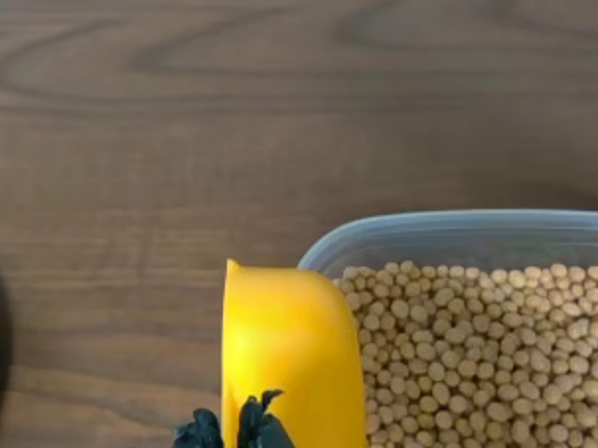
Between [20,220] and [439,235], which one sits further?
[20,220]

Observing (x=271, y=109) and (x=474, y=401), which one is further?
(x=271, y=109)

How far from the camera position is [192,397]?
30.3cm

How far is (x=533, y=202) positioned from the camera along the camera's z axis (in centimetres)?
35.4

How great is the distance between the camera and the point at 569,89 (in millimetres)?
394

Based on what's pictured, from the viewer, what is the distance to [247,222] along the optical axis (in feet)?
1.16

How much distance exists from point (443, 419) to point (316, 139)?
19.2 cm

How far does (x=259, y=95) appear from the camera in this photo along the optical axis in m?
0.40

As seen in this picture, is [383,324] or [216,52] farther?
[216,52]

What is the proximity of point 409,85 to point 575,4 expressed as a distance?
0.12 meters

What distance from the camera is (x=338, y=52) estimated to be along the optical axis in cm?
41.8

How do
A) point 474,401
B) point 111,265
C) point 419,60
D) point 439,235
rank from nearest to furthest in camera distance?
1. point 474,401
2. point 439,235
3. point 111,265
4. point 419,60

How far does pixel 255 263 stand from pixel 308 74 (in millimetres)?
137

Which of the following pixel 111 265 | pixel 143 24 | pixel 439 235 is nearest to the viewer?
pixel 439 235

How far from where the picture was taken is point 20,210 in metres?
0.36

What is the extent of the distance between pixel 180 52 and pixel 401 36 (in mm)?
143

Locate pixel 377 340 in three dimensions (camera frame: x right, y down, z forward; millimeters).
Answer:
(30, 46, 257)

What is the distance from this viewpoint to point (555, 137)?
376 mm

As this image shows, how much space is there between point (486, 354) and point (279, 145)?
0.587ft

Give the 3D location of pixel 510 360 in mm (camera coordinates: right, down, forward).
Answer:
(79, 52, 253)

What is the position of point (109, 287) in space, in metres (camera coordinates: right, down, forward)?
(-0.102, 0.034, 0.335)

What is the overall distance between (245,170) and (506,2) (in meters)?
0.20

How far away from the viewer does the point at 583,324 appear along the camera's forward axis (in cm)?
26.7
